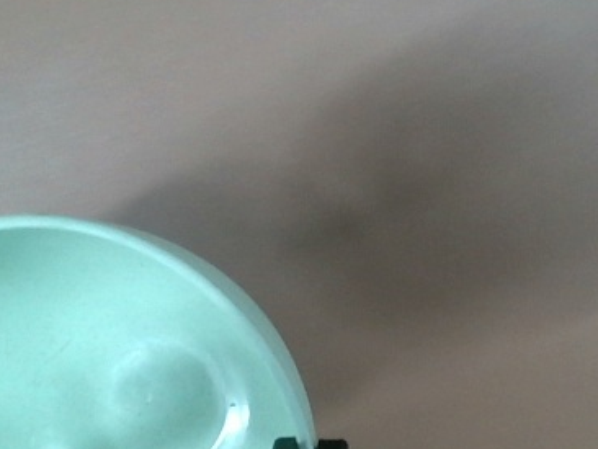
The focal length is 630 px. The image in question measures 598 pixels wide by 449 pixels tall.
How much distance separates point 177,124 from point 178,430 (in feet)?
0.435

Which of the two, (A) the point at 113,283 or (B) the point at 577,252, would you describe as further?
(B) the point at 577,252

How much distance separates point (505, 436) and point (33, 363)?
217 millimetres

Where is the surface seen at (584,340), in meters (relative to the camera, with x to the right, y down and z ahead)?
(0.129, 0.053, 0.275)

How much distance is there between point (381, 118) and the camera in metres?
0.262

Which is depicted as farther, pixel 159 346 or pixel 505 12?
pixel 505 12

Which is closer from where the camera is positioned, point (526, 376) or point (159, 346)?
point (159, 346)

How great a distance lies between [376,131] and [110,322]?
131 millimetres

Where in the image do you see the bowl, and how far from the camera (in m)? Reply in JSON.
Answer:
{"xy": [41, 418], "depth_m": 0.209}

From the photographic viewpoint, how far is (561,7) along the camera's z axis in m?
0.233

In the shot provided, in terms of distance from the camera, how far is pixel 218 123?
10.97 inches

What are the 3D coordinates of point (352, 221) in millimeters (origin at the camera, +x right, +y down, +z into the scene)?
(24, -1, 280)

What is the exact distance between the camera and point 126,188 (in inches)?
11.77

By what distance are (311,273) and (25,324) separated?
0.131m

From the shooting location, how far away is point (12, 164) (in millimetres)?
308

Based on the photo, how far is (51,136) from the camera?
29.8cm

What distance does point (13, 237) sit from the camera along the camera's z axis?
0.176 meters

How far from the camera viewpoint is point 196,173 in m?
0.289
